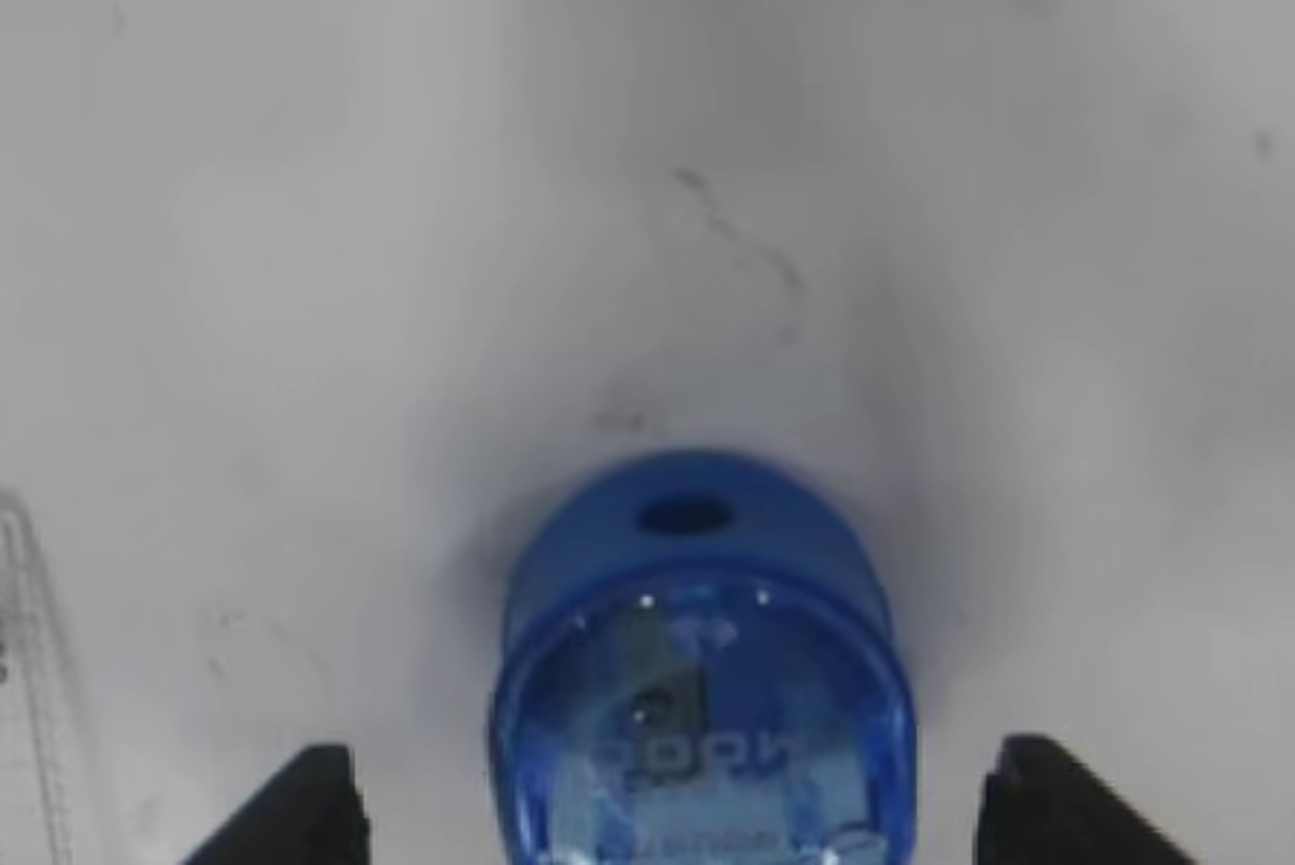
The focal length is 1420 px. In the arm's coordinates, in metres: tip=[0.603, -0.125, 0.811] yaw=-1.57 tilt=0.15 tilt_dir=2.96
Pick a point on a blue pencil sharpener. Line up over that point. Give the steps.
Blue pencil sharpener: pixel (705, 685)
Where the gripper would land: (664, 783)
Error right in the picture ~ 0.004 m
Error up in the picture ~ 0.012 m
Picture right, in the arm's axes = (cos(yaw), sin(yaw)) = (cos(-1.57), sin(-1.57)) = (0.001, -1.000)
Picture up, in the arm's axes = (-sin(yaw), cos(yaw)) = (1.000, 0.001)
Move = error right * picture right + error up * picture up = 0.004 * (0.001, -1.000) + 0.012 * (1.000, 0.001) = (0.012, -0.004) m
Target = tip + move = (0.603, -0.125) + (0.012, -0.004) = (0.615, -0.129) m
Distance to move = sqrt(0.012**2 + (-0.004)**2) = 0.013 m
Lined up to begin with (within 0.02 m)? 0.013 < 0.02, so yes
